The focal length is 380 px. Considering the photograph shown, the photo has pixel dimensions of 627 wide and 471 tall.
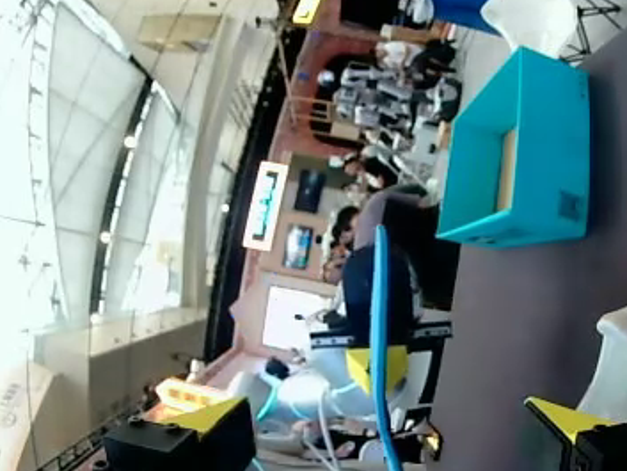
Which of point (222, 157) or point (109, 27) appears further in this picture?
point (222, 157)

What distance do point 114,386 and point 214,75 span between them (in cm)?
573.2

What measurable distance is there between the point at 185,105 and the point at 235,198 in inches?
86.48

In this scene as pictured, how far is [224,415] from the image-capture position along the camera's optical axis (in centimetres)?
9.6

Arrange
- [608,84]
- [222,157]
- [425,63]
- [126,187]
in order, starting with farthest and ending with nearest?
[222,157] > [126,187] > [425,63] > [608,84]

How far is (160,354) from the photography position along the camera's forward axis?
261.28 inches

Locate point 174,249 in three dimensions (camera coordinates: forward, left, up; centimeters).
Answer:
(708.3, 276.7, -23.3)

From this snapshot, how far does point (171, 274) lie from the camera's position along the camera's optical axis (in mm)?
7116

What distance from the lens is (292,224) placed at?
7334 millimetres

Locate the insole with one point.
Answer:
(382, 319)

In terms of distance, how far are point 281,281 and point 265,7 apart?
17.809 feet

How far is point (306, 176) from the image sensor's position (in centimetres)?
736.3

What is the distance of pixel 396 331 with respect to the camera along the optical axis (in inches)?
13.24

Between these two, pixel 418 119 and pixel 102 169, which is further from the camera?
pixel 102 169

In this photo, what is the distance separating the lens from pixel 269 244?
293.35 inches

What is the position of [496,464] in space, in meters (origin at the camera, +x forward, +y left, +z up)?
(0.549, -0.331, -0.436)

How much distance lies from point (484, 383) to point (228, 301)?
7309 mm

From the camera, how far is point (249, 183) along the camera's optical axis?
25.138 ft
